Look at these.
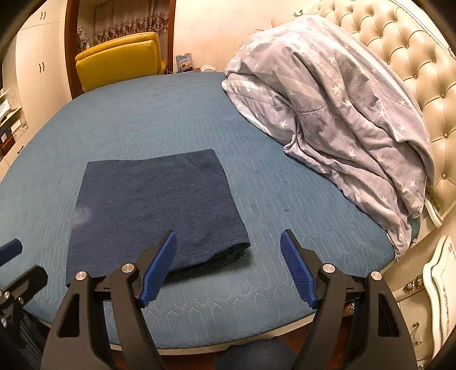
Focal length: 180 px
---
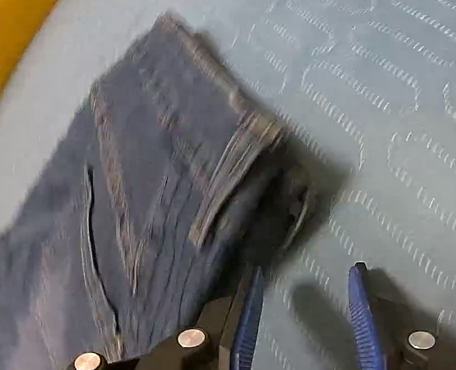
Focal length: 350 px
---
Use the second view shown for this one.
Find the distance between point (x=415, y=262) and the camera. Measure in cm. 10.9 cm
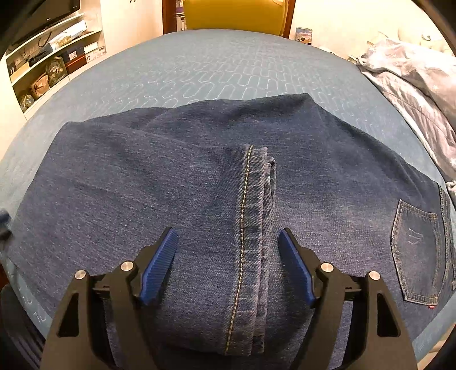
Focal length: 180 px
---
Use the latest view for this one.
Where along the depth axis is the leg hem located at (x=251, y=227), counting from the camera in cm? 11.3 cm
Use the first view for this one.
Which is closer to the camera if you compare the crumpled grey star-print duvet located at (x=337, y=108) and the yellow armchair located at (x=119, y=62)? The crumpled grey star-print duvet
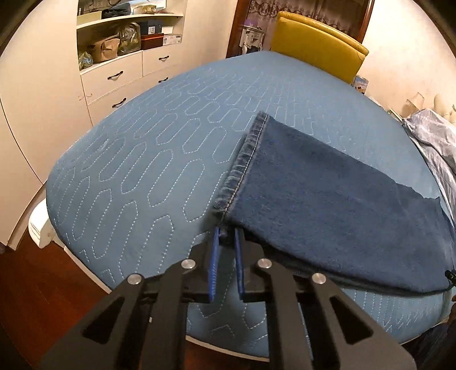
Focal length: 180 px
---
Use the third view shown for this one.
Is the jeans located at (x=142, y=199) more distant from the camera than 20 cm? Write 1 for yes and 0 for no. 0
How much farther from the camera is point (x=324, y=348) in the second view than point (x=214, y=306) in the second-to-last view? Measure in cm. 3.3 cm
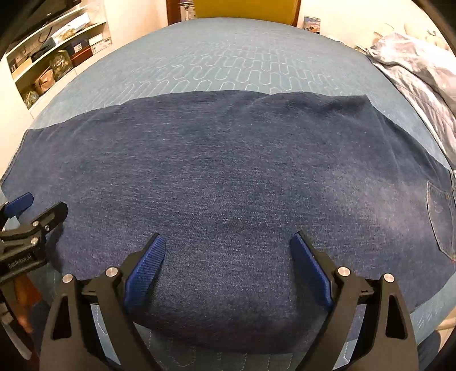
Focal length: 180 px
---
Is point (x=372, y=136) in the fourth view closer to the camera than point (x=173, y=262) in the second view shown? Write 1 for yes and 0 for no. 0
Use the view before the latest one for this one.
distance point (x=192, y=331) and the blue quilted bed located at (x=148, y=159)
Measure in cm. 15.6 cm
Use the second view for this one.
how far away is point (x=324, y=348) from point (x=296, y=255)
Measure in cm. 4.1 cm
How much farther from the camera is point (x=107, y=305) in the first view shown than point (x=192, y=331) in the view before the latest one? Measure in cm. 10.6 cm
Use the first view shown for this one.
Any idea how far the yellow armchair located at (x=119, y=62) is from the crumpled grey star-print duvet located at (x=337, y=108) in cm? 174.0 cm
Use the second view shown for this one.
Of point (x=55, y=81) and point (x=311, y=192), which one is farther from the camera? Point (x=55, y=81)
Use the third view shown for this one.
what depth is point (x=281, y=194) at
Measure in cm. 14.0 cm
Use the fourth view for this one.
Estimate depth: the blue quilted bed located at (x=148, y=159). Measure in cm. 16.5 cm
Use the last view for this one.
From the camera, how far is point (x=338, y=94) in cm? 26.2 cm
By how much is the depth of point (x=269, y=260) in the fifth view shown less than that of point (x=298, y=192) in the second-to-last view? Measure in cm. 3.7 cm
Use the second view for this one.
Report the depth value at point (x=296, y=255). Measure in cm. 14.1 cm
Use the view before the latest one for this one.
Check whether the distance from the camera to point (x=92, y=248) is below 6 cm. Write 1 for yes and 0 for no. 0
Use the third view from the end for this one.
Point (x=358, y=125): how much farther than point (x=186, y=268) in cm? 14.8 cm
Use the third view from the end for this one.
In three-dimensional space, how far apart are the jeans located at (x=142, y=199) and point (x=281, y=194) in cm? 11.2 cm
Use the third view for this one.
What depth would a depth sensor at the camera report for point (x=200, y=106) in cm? 18.7 cm
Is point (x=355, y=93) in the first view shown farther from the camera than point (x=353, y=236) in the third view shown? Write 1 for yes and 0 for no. 1
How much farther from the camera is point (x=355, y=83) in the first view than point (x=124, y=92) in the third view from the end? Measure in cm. 9.0 cm
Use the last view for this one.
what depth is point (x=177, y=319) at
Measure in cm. 8.8 cm
